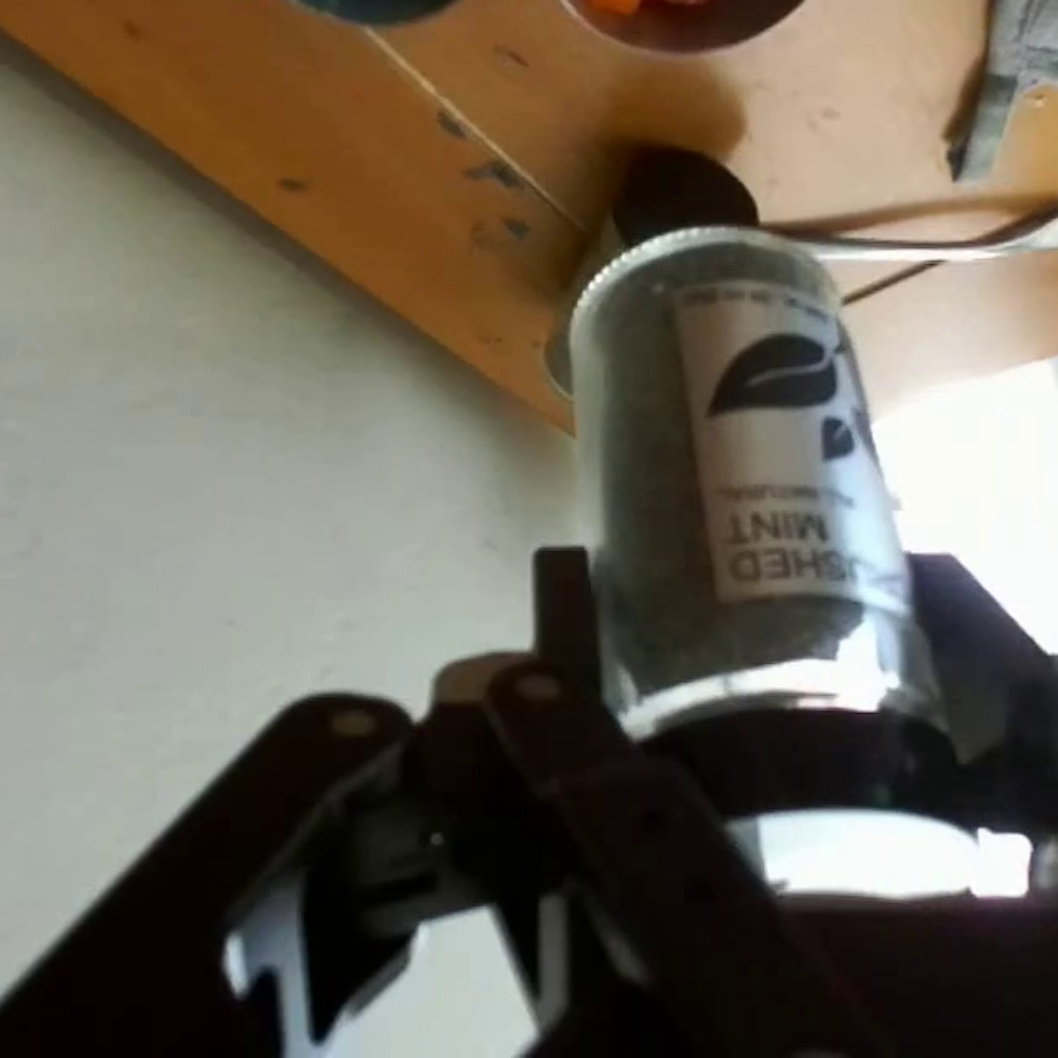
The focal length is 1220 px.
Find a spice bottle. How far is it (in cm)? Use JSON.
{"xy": [748, 441], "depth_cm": 14.8}
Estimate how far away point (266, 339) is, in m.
0.437
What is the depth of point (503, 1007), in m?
0.446
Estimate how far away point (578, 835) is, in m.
0.094
